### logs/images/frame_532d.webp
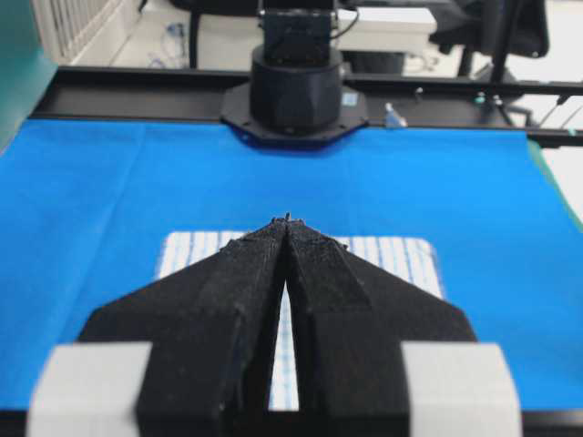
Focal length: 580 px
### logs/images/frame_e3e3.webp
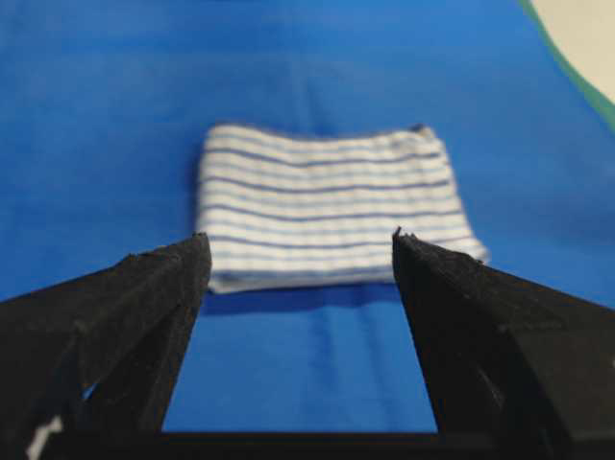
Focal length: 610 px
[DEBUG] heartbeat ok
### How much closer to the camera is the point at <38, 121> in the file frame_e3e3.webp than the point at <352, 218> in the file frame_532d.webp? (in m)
0.14

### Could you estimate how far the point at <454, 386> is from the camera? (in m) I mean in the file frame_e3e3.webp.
0.13

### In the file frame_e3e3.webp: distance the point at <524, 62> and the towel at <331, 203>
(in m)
0.27

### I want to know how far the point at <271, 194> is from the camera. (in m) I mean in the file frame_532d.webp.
0.65

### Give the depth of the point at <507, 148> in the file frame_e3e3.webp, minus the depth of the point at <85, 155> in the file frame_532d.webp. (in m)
-0.23

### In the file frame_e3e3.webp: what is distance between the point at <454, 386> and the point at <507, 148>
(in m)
0.39

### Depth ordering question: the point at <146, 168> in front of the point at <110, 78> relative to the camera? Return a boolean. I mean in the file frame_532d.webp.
true

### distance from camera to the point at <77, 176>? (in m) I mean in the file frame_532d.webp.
0.66

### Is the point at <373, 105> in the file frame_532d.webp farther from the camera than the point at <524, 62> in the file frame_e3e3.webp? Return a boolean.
true

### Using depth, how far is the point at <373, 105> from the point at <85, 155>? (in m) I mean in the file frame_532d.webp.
0.39

